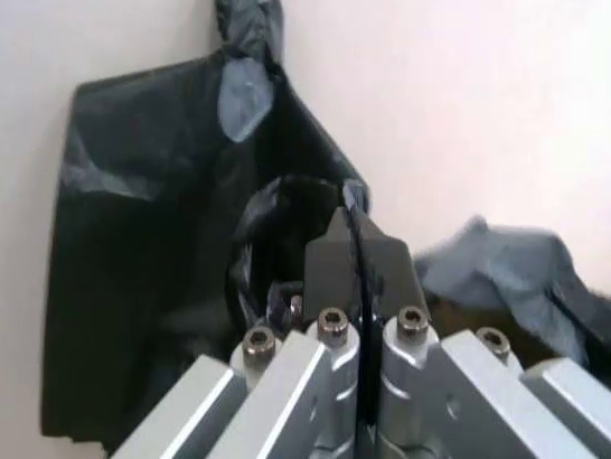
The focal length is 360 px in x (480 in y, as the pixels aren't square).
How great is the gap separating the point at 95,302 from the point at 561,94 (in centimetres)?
81.0

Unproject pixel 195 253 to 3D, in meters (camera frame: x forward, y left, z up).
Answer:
(0.371, 0.110, -0.018)

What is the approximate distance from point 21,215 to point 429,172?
53.3 cm

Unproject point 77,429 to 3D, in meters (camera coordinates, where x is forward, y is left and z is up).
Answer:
(0.396, 0.244, -0.161)

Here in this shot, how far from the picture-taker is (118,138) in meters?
0.319

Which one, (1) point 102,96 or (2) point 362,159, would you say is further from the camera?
(2) point 362,159

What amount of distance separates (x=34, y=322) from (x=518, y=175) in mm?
801

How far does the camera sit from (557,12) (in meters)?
0.592

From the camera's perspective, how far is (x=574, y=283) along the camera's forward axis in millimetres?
206

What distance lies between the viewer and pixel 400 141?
1.756ft

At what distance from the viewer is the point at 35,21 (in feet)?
0.996

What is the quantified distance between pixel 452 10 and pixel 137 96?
41.5cm

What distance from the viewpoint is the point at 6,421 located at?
1.363ft

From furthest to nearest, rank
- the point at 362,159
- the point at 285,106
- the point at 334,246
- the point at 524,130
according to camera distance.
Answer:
the point at 524,130 → the point at 362,159 → the point at 285,106 → the point at 334,246

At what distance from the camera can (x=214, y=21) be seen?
0.363 meters

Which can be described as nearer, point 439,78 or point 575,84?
point 439,78

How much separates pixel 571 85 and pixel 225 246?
71.1 centimetres

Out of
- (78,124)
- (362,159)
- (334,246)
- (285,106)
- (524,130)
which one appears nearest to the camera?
(334,246)

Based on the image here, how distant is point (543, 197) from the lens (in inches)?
31.19

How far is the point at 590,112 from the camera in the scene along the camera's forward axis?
752 mm

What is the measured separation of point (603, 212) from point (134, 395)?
1.031m

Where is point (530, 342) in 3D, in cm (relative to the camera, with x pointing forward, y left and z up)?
(20.6, -13.2, -4.9)

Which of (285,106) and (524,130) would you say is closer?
(285,106)
